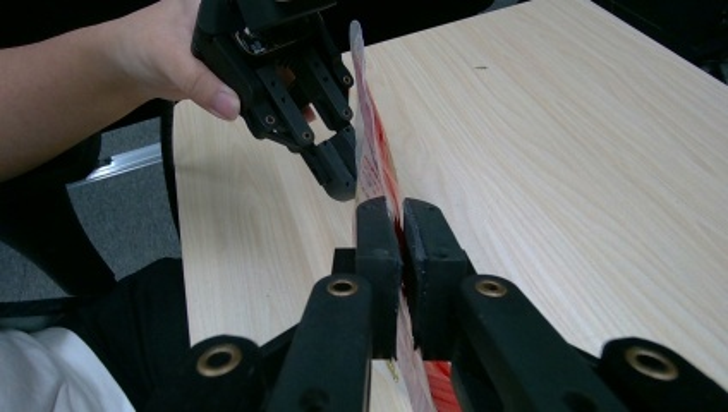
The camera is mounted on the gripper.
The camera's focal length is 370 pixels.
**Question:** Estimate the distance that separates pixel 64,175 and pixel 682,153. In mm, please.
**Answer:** I get 583 millimeters.

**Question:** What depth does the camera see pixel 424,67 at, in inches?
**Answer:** Approximately 18.3 inches.

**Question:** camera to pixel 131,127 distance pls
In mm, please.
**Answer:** Somewhere near 1332 millimeters.

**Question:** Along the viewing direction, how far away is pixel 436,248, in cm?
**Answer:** It's 8.1 centimeters away.

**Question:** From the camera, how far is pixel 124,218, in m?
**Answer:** Around 1.125 meters.

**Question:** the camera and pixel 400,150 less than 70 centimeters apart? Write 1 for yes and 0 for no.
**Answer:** 1

